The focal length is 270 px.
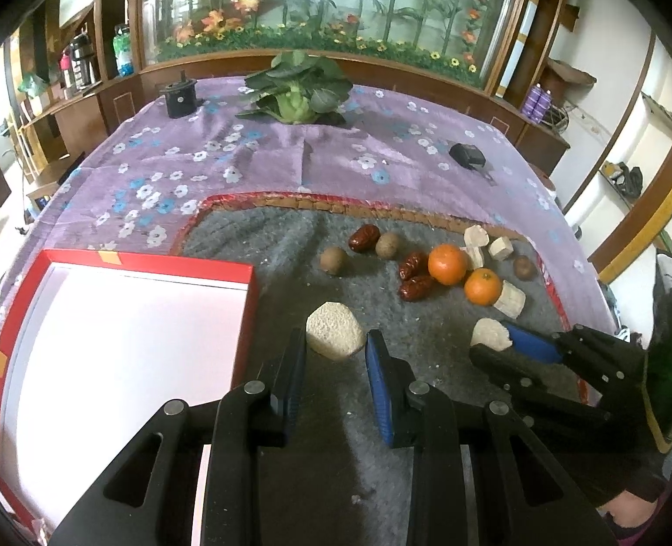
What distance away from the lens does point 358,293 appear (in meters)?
0.203

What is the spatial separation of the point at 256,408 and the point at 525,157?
168.1 centimetres

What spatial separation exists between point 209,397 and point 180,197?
20.8 cm

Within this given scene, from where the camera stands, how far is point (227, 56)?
0.826 metres

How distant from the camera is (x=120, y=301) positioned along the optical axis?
0.160m

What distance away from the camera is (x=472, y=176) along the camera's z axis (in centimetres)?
35.1

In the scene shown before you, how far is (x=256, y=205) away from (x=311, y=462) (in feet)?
0.688

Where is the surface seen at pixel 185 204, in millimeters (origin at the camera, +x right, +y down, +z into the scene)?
(-153, -70, 237)

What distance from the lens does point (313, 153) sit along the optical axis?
1.023 ft

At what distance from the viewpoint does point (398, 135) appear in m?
0.387

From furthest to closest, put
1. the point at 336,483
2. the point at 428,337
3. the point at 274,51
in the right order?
the point at 274,51 → the point at 428,337 → the point at 336,483

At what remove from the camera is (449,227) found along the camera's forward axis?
0.258 meters

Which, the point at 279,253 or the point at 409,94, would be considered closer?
the point at 279,253

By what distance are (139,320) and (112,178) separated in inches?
9.77

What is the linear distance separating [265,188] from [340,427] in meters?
0.226

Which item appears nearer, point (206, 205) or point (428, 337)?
point (428, 337)

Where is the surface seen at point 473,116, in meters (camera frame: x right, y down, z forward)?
(0.739, -0.839, 1.120)

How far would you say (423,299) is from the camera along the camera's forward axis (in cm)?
20.9

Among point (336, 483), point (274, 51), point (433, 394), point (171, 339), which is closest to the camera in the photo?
point (433, 394)

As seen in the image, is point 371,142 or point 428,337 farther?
point 371,142

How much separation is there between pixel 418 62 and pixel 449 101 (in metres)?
0.264

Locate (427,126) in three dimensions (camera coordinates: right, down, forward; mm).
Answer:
(176, -281, 439)

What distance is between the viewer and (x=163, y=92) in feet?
1.041
